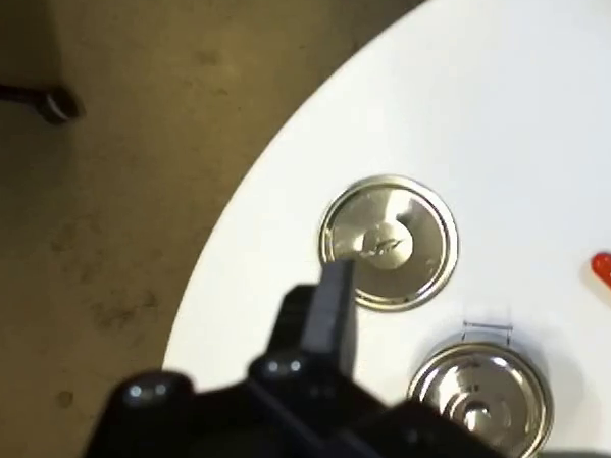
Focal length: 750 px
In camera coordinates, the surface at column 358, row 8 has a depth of 1383 mm.
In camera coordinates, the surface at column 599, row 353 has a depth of 510 mm.
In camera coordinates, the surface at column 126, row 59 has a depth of 1527 mm.
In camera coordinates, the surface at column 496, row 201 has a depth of 509 mm.
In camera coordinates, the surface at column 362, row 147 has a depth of 526 mm.
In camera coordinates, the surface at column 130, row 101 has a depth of 1544 mm.
